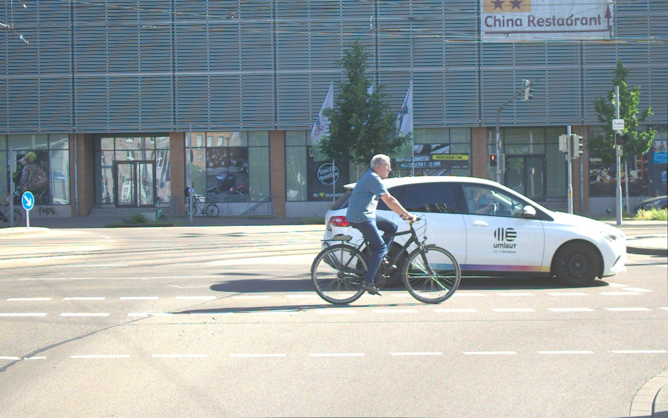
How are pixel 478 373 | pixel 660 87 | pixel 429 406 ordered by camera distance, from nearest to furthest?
pixel 429 406 → pixel 478 373 → pixel 660 87

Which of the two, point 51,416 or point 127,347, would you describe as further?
point 127,347

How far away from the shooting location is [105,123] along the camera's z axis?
207ft

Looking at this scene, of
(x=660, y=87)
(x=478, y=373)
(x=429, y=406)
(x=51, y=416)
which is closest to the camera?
(x=51, y=416)

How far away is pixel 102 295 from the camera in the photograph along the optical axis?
1542 cm

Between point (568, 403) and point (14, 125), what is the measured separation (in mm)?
58147

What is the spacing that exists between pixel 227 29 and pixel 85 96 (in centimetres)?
832

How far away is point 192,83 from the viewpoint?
207ft

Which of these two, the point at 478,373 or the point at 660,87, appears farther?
the point at 660,87

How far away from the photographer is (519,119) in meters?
62.4

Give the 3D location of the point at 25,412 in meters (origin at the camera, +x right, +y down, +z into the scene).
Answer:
(-2.05, 1.38, 7.96)

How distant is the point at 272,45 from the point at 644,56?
19479 millimetres

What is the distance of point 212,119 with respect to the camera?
2486 inches

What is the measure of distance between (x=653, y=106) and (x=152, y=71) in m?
26.3

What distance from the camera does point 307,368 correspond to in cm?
991

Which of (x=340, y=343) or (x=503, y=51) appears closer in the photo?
(x=340, y=343)

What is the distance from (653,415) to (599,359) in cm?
248

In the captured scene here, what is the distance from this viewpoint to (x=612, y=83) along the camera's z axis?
62197 millimetres

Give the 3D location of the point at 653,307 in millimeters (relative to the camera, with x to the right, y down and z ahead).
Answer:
(3870, 1226, 14355)

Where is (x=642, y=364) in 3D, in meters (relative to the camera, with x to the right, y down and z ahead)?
(2.68, 1.37, 10.28)

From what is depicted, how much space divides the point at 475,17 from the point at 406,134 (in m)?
7.30

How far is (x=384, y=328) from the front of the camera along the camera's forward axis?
1231 centimetres

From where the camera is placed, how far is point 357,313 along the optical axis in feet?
44.4
